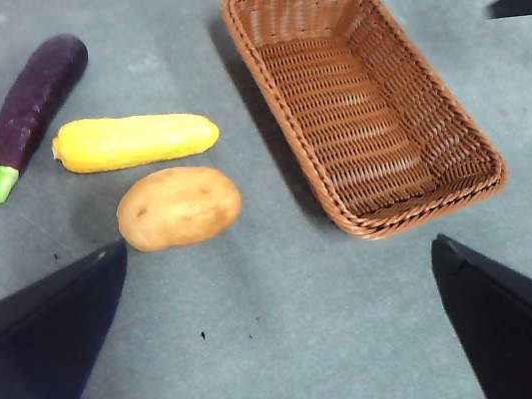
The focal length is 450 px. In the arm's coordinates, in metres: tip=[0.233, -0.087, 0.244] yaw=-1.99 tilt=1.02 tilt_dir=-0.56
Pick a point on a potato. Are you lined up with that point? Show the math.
Potato: pixel (179, 207)
Spot straight below the gripper: (203, 398)
Gap right in the image ≈ -0.034 m
Gap up in the image ≈ 0.112 m
Image right, in the arm's axes = (cos(yaw), sin(yaw)) = (cos(-1.99), sin(-1.99)) = (-0.407, -0.913)
Image up, in the arm's axes = (-sin(yaw), cos(yaw)) = (0.913, -0.407)
Move = gap right × image right + gap up × image up = -0.034 × (-0.407, -0.913) + 0.112 × (0.913, -0.407) = (0.116, -0.015) m
Target = tip + move = (0.233, -0.087) + (0.116, -0.015) = (0.349, -0.102) m
Length of the move = √(0.116² + (-0.015)²) = 0.117 m
Lined up (within 0.02 m)? 0.117 ≥ 0.02, so no
